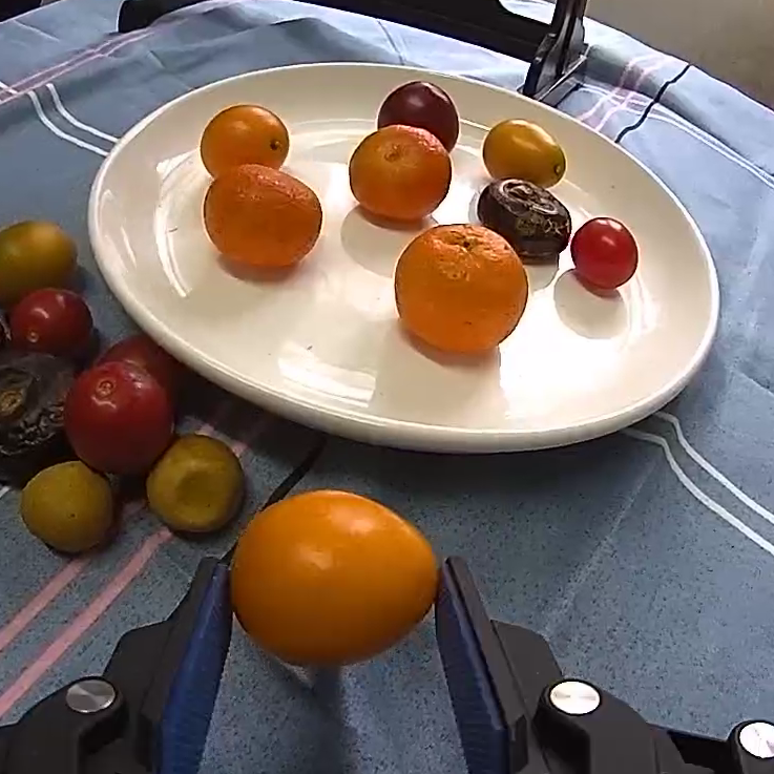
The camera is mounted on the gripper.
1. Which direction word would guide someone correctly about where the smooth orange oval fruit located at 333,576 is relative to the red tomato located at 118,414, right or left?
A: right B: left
A
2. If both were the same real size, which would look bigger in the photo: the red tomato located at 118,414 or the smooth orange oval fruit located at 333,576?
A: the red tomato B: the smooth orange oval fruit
B
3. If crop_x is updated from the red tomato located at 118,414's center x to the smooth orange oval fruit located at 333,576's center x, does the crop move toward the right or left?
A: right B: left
A
